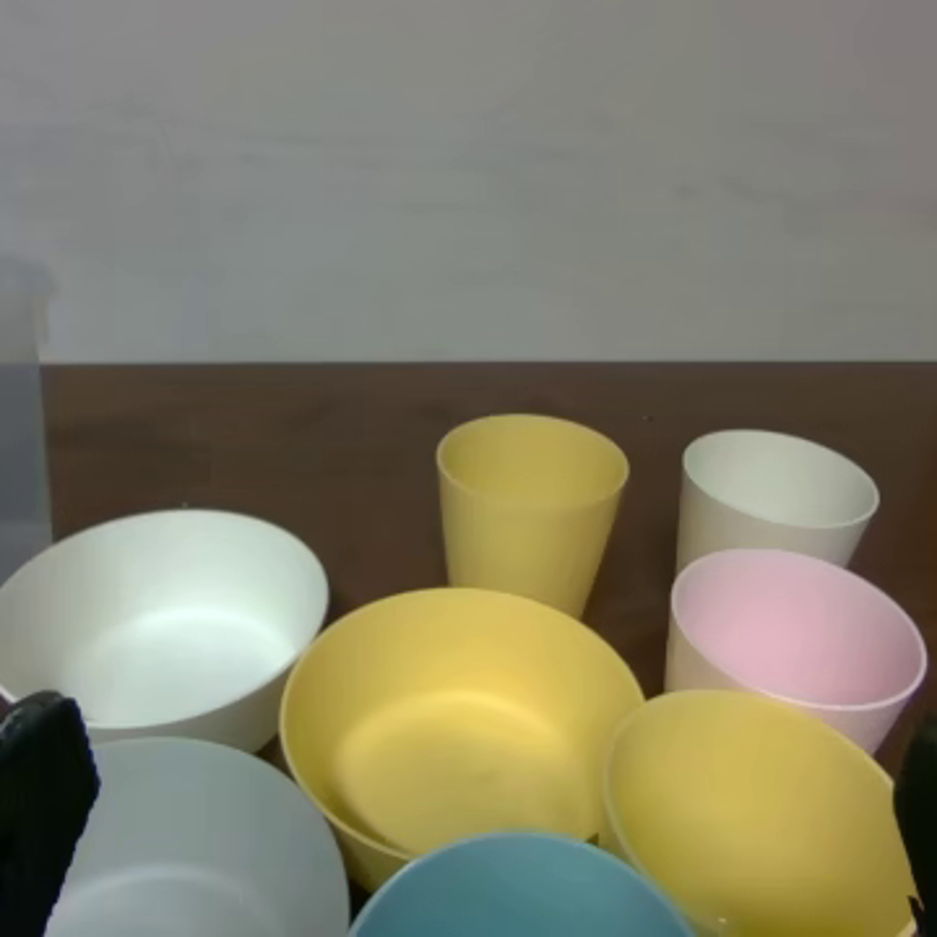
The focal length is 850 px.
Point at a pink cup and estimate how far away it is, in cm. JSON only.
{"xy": [792, 633], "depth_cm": 30.6}
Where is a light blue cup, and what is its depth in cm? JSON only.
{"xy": [508, 883], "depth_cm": 19.4}
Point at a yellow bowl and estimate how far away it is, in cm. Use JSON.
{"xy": [456, 701], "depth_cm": 33.3}
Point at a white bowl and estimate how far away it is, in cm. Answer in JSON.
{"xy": [157, 620], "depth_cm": 35.6}
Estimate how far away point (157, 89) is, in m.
0.516
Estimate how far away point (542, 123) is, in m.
0.564
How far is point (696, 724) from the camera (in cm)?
23.6
